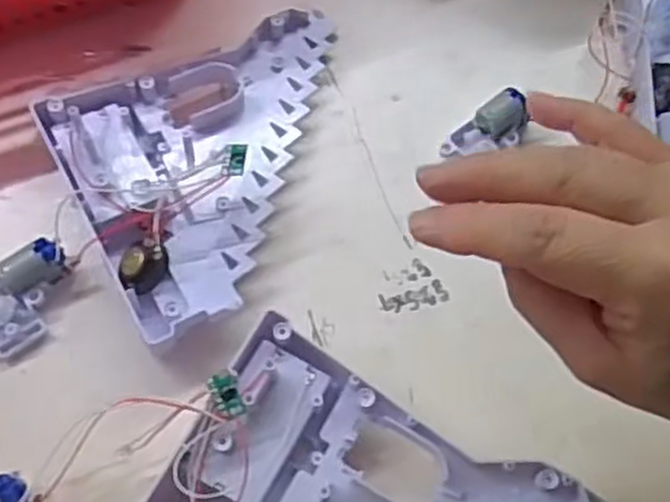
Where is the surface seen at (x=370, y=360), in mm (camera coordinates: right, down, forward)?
(16, 48, 341)

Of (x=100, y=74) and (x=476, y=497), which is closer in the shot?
(x=476, y=497)

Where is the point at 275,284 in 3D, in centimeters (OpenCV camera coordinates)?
(-2.7, 1.5, 35.4)

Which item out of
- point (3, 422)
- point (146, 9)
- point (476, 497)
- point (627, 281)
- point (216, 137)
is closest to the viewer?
point (627, 281)

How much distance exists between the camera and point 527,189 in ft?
0.71

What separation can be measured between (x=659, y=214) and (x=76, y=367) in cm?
25.3

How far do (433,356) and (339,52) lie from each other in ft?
0.57

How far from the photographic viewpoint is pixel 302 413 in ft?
1.02

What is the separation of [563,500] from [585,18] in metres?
0.25

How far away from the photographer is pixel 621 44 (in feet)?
1.23

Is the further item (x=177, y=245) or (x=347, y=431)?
(x=177, y=245)

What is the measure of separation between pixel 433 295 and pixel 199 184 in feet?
0.40

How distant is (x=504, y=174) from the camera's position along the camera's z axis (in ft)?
0.73

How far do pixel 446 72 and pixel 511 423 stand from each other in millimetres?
189

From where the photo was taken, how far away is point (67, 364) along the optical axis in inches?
13.63

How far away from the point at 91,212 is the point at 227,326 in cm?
8.0

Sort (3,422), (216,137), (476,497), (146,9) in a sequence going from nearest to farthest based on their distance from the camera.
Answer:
(476,497)
(3,422)
(216,137)
(146,9)

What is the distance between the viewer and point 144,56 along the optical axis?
412mm

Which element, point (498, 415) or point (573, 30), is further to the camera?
point (573, 30)

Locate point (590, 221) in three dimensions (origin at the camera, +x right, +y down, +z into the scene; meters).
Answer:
(0.072, -0.008, 0.210)

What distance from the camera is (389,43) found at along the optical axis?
1.348 ft

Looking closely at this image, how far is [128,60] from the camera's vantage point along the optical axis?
41.3cm

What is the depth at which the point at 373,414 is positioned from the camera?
1.033ft
